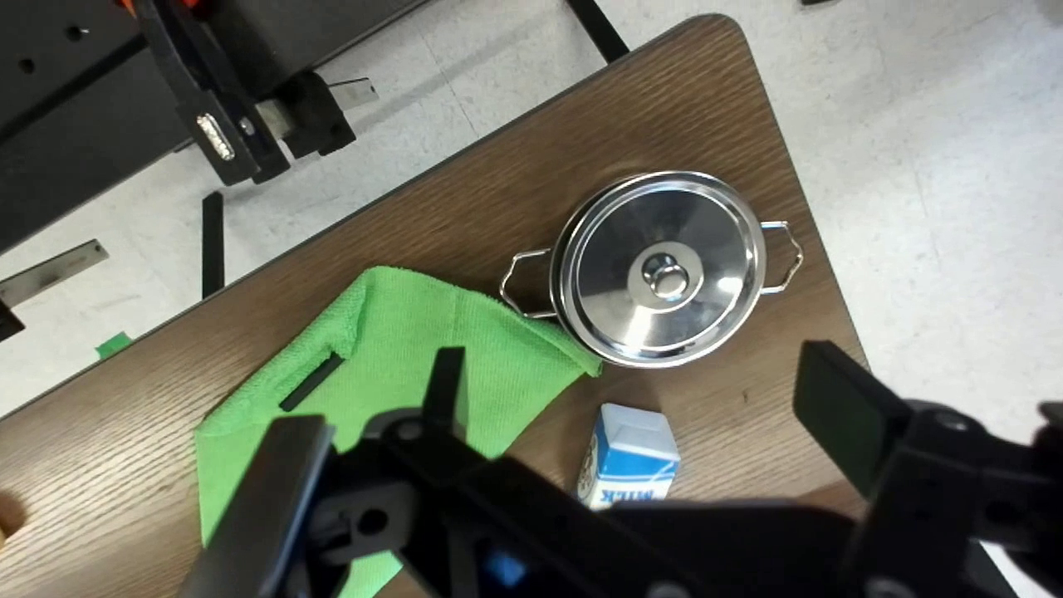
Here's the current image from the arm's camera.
Input: how wide the lid seen at (658, 272) is?
Output: 10.1 centimeters.
